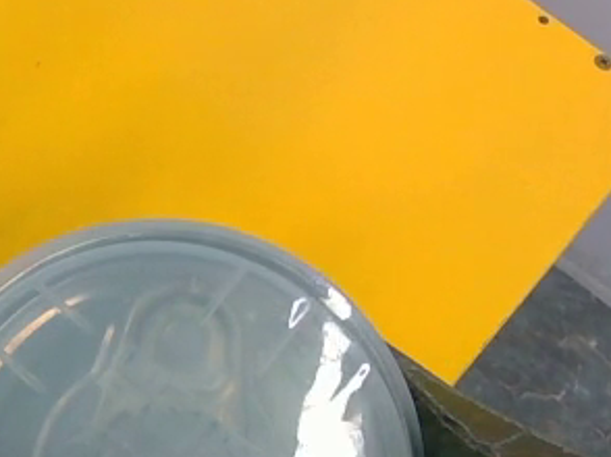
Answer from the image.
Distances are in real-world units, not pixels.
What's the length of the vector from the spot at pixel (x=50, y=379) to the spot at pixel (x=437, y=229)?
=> About 0.238 m.
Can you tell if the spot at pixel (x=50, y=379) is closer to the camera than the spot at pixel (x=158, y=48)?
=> Yes
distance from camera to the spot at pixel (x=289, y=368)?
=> About 0.098 m from the camera.
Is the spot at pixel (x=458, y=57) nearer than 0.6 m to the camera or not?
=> Yes
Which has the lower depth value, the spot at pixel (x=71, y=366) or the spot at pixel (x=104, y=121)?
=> The spot at pixel (x=71, y=366) is in front.
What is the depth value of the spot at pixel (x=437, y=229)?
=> Roughly 0.317 m from the viewpoint.
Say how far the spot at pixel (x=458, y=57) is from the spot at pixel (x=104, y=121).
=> The distance is about 0.156 m.
